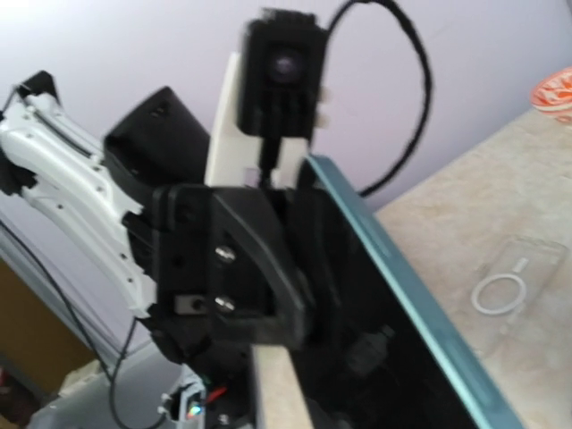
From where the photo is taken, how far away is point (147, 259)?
13.22 inches

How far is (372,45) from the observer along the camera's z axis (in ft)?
2.14

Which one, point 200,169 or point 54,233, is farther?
point 54,233

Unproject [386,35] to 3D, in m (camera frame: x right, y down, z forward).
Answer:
(0.158, -0.270, 0.650)

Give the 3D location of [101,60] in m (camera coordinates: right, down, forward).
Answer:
(-0.257, -0.221, 0.607)

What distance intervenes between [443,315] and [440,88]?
2.248 ft

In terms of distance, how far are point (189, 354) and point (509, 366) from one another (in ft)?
1.12

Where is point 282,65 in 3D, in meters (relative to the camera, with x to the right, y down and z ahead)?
(0.001, -0.060, 0.180)

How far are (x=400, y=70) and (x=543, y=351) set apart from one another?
0.47m

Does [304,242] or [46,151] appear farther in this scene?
[46,151]

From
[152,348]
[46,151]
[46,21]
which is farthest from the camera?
[152,348]

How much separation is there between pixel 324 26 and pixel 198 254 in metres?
0.53

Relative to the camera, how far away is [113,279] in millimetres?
480

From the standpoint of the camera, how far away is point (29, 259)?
683mm

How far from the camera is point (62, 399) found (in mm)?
791

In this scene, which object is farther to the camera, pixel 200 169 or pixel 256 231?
pixel 200 169

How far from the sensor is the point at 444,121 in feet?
2.33

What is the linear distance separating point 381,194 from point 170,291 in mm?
590

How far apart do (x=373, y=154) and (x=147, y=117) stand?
1.707ft

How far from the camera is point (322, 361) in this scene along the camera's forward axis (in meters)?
0.12

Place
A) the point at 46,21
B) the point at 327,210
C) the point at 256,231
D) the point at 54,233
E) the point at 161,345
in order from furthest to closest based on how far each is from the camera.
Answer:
the point at 54,233
the point at 46,21
the point at 161,345
the point at 256,231
the point at 327,210

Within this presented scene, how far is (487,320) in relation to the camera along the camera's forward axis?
1.342 feet

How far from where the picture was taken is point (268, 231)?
0.16 m
